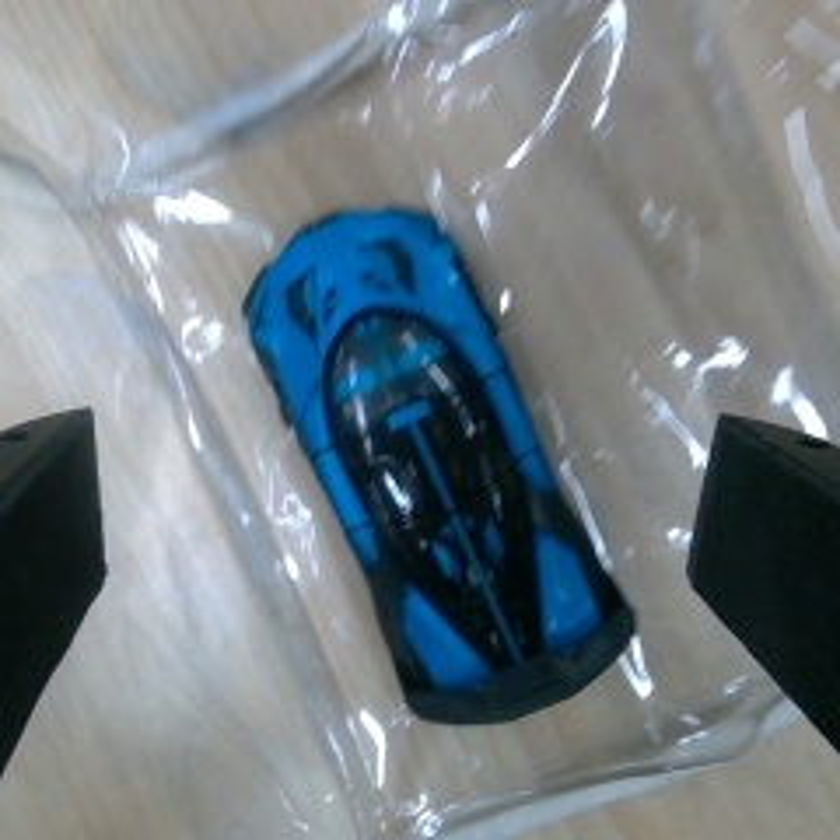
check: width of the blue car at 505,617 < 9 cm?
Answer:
yes
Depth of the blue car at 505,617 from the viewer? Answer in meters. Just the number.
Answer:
0.214
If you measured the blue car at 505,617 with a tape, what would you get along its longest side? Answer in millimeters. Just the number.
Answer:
152
